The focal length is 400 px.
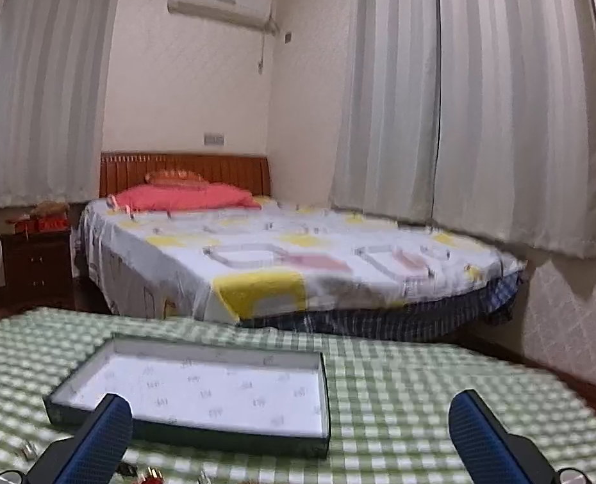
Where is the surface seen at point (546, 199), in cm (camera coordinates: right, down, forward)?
(108.7, -21.8, 147.3)

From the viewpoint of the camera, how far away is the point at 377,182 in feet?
7.324

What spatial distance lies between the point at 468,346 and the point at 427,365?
1.408 m

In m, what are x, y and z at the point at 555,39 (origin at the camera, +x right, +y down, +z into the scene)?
(1.151, -0.956, 1.312)

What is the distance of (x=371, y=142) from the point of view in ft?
7.383

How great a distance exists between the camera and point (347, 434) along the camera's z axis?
1.367ft

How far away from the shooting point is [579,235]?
132.9 cm

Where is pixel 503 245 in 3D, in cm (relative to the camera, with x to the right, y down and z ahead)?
(97.5, -0.6, 168.9)

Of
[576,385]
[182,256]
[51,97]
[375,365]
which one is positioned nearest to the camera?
[375,365]

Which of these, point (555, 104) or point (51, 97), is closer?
point (555, 104)

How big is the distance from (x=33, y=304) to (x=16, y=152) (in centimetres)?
100.0

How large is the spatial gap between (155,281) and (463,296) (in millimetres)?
1029

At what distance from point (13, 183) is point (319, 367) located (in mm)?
2471

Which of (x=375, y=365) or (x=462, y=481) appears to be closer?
(x=462, y=481)

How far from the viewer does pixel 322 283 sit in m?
0.926

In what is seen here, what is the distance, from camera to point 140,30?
2.494 meters

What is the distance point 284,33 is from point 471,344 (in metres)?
2.819

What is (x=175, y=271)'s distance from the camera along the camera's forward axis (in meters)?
0.932

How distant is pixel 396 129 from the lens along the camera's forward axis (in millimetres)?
2104

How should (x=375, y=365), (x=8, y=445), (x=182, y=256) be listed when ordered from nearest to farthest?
1. (x=8, y=445)
2. (x=375, y=365)
3. (x=182, y=256)

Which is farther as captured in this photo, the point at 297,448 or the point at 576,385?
the point at 576,385

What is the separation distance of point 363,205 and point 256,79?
1.632 meters

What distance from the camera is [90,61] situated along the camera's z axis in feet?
7.293
